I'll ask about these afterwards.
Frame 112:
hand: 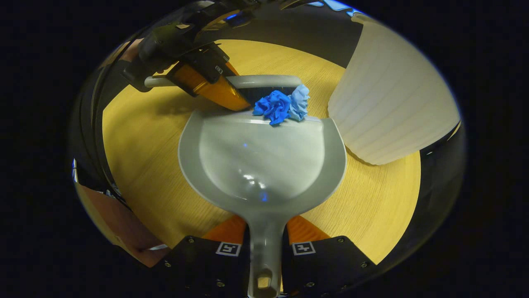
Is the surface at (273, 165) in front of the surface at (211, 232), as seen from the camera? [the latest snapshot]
no

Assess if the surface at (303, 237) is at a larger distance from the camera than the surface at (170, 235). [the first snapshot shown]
no

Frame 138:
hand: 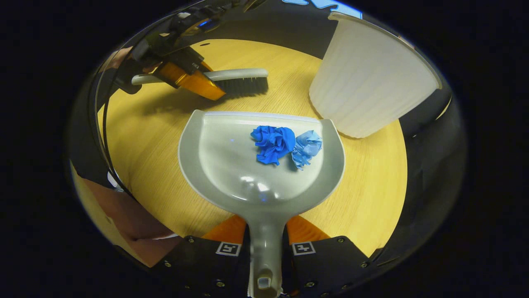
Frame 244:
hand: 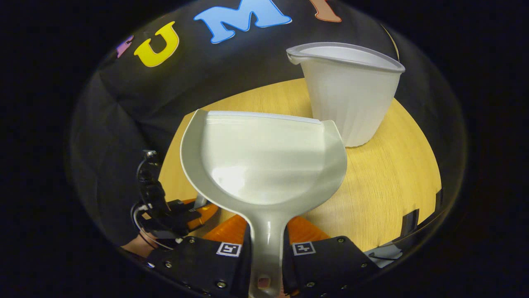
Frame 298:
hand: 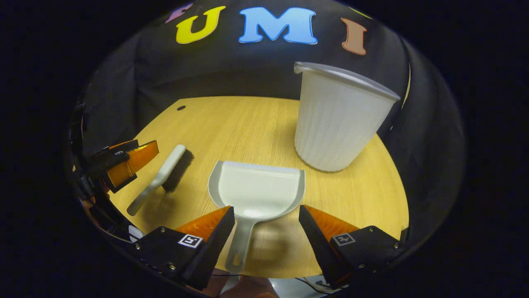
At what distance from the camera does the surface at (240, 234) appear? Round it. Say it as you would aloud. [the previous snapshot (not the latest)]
nine centimetres

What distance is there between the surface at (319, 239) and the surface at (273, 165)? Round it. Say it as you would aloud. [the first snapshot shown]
eleven centimetres

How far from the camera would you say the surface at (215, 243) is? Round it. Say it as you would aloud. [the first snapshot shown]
seven centimetres

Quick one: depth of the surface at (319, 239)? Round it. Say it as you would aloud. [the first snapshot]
eight centimetres

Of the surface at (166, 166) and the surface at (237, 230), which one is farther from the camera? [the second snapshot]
the surface at (166, 166)

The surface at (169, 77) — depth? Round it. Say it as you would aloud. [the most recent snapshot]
forty-six centimetres

